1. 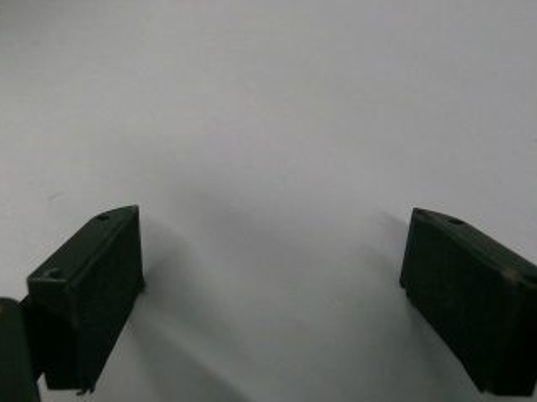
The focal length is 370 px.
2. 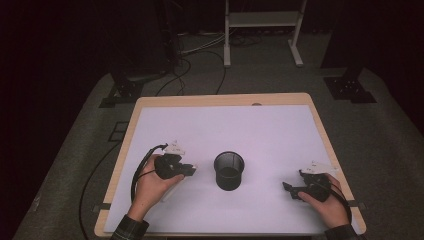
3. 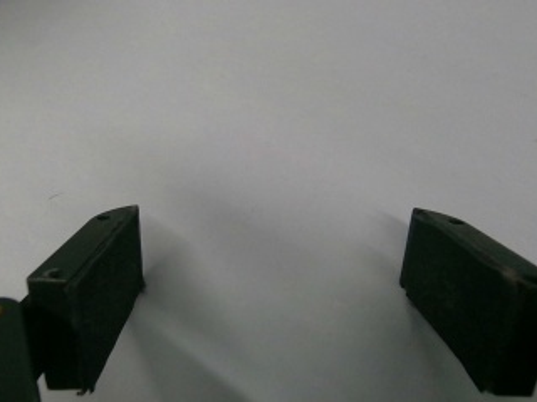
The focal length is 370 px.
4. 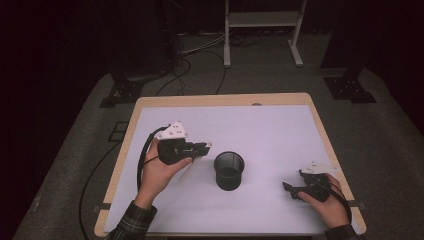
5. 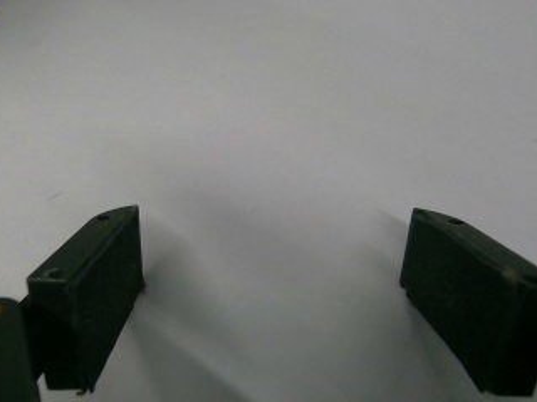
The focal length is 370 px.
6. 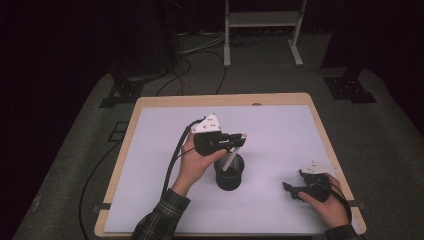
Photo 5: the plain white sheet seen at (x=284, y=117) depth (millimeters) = 134
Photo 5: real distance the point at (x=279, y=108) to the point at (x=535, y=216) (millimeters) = 90
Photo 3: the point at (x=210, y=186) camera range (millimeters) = 117
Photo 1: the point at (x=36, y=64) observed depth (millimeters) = 140
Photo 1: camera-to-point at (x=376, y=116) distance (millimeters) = 137
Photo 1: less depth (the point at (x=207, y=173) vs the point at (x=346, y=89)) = point at (x=207, y=173)
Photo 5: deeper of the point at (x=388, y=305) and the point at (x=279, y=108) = point at (x=279, y=108)
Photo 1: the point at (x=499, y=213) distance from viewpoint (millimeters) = 120
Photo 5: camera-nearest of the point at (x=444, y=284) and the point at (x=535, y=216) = point at (x=444, y=284)
